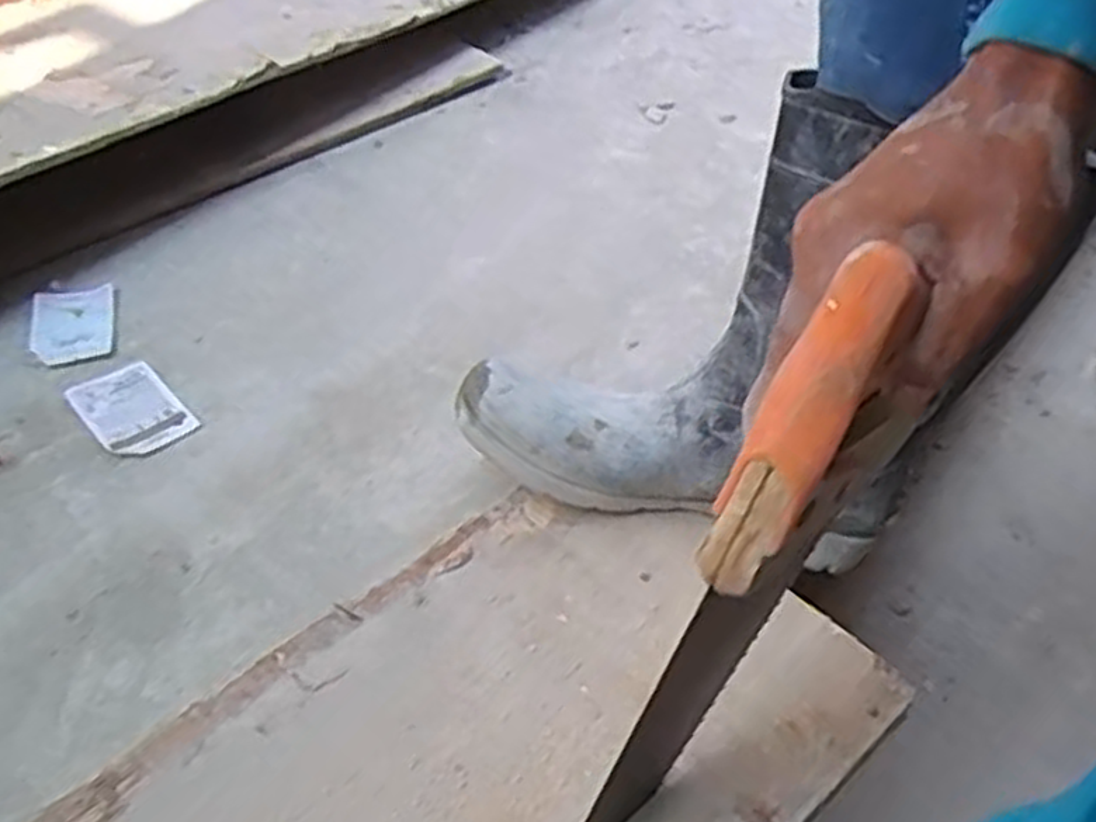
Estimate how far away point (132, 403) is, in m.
0.690
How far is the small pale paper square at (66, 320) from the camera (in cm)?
75.7
